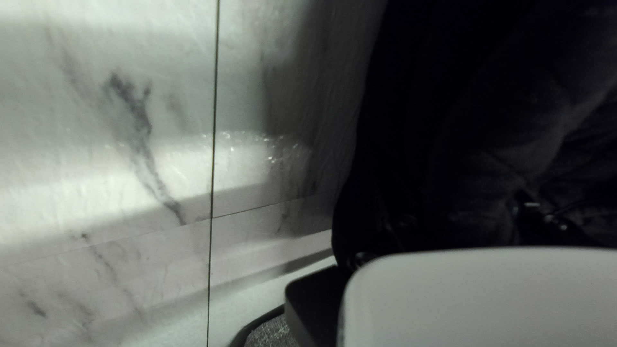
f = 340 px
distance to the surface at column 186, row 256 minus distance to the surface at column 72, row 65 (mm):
69
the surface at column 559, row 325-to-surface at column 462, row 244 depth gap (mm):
34
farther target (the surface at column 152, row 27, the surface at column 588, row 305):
surface at column 152, row 27
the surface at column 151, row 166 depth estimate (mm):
124
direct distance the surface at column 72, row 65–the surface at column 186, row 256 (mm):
98
